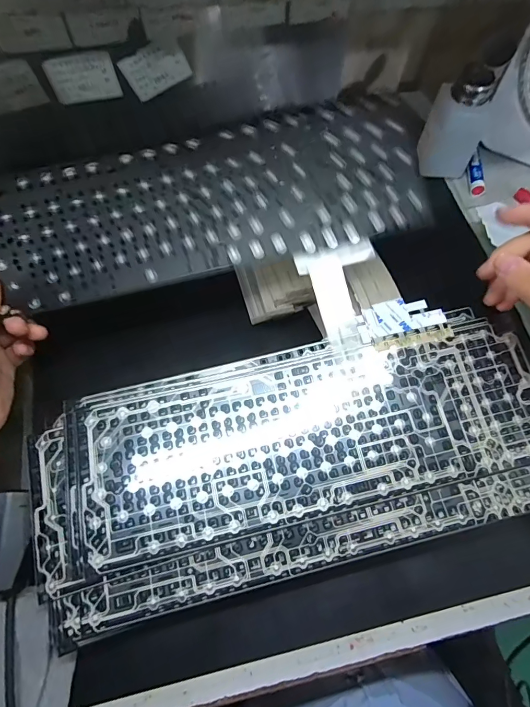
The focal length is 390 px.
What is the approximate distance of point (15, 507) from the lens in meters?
0.29

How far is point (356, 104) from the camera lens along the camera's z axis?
34.6 cm

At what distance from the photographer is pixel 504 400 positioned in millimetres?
305

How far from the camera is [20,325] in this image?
323 millimetres

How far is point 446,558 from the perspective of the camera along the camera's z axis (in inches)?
11.49

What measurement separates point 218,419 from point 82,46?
0.36m

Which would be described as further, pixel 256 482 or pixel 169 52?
pixel 169 52

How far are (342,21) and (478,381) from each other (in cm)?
38.4

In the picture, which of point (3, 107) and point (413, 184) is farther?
point (3, 107)

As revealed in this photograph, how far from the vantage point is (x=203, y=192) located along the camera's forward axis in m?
0.34

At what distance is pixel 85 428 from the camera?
304 mm

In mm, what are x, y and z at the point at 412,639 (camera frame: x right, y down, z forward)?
(111, 215, 268)

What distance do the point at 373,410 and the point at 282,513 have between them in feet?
0.35

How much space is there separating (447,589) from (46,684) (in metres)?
0.30

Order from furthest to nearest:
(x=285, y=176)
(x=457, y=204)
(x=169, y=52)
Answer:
1. (x=457, y=204)
2. (x=169, y=52)
3. (x=285, y=176)

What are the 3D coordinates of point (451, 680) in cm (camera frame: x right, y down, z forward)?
(20.8, 36.4, 39.2)

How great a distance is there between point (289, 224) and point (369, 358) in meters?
0.13

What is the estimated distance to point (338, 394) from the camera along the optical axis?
1.015 ft

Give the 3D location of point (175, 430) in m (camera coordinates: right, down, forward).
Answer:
(-0.068, 0.061, 0.301)

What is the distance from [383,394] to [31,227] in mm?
320

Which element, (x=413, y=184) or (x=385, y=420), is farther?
(x=413, y=184)

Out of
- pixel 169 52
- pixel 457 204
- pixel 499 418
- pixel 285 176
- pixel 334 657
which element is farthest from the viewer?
pixel 457 204

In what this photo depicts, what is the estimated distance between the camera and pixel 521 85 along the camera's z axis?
0.44 metres
